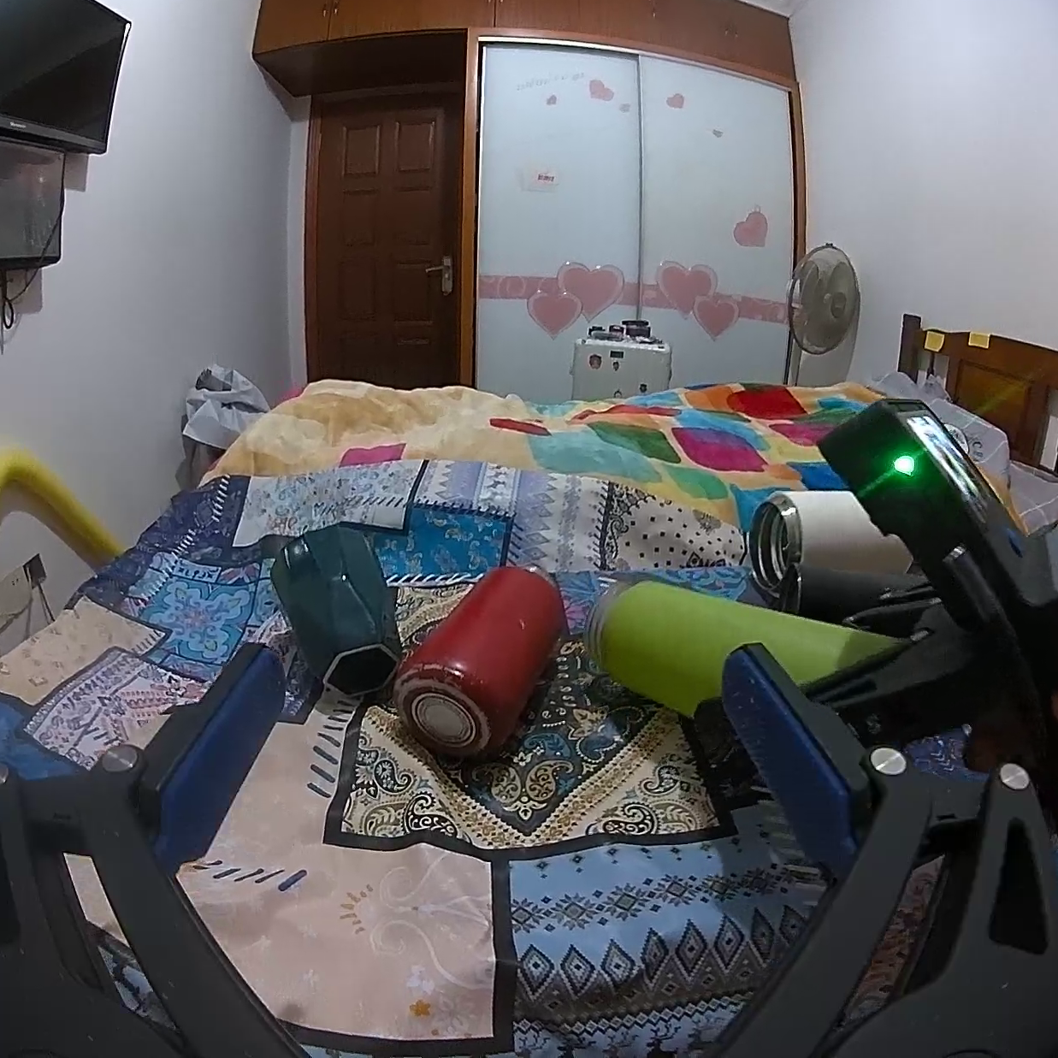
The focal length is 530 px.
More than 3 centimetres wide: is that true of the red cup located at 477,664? Yes
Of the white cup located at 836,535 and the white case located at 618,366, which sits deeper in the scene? I'd go with the white case.
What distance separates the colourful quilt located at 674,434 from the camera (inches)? I'd estimate 33.9 inches.
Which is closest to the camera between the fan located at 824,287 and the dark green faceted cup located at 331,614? The dark green faceted cup is closer.
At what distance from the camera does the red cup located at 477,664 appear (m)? About 0.223 metres from the camera.
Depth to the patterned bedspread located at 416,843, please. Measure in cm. 17.7 centimetres.
